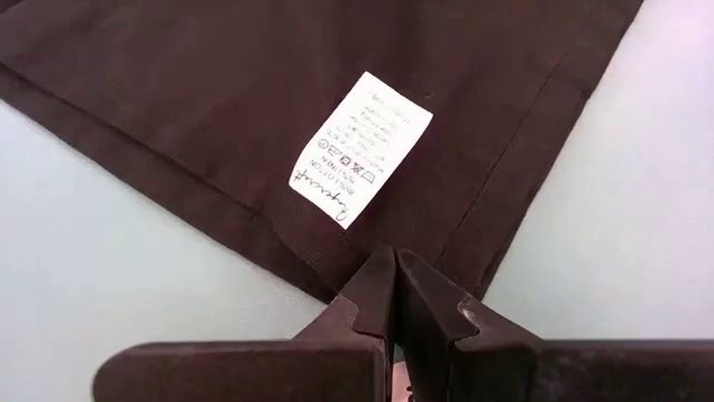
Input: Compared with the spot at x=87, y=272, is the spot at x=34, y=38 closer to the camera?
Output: no
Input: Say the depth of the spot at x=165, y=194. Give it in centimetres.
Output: 13.0 cm
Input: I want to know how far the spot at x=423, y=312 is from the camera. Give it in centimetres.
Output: 7.4 cm
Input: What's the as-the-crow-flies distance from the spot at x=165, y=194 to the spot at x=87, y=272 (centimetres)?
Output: 3.6 cm
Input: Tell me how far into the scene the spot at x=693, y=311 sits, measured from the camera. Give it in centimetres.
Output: 11.5 cm
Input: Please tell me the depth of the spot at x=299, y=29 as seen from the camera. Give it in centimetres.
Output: 14.5 cm
